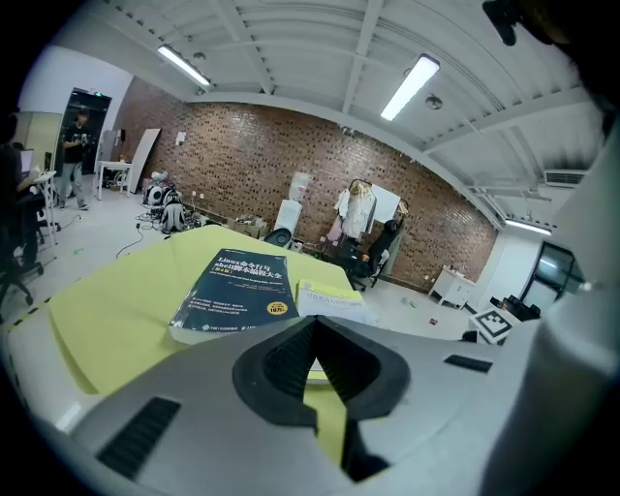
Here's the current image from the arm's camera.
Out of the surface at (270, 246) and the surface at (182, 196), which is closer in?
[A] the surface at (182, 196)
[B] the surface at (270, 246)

[B] the surface at (270, 246)

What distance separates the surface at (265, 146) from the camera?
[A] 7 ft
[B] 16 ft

[A] 7 ft

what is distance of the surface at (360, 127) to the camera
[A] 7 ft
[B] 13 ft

[A] 7 ft

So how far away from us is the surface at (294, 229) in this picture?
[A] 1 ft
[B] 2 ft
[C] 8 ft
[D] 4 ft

[C] 8 ft

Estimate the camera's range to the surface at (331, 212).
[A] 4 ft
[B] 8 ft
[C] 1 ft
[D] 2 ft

[B] 8 ft

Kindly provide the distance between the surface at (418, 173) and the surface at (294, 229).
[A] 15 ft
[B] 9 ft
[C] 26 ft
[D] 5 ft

[B] 9 ft

